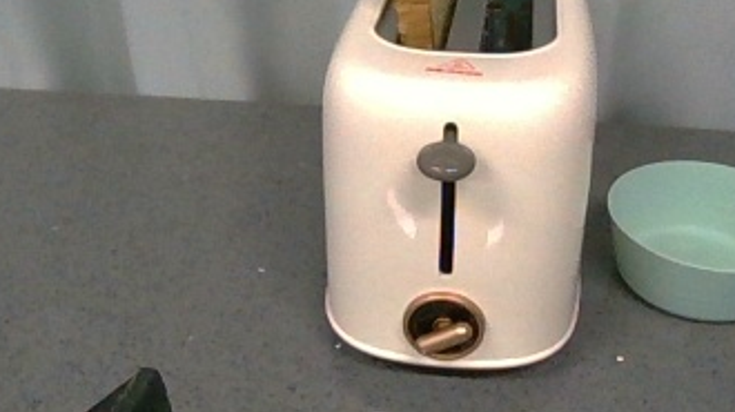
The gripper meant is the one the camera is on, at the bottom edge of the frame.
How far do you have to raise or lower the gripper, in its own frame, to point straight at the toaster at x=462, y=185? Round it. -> Shift 11 centimeters down.
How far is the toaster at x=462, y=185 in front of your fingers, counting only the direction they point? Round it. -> About 26 centimeters along the axis.
